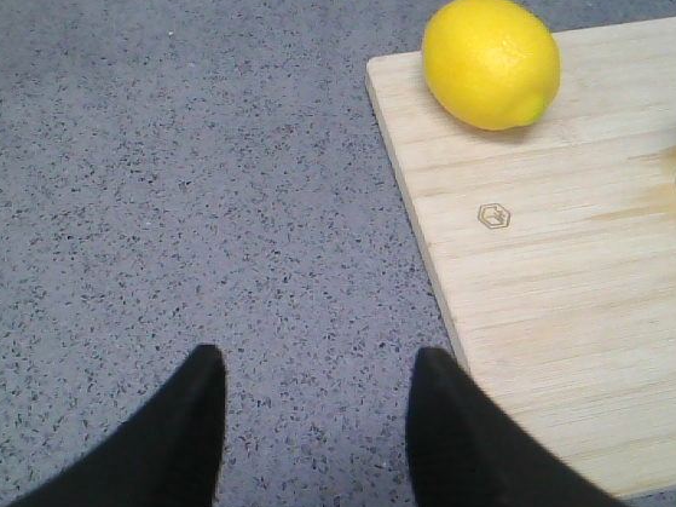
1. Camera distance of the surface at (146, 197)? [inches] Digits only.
13.6
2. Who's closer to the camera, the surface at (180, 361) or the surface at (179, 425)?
surface at (179, 425)
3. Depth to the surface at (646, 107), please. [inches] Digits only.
14.4
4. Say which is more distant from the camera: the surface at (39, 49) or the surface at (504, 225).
surface at (39, 49)
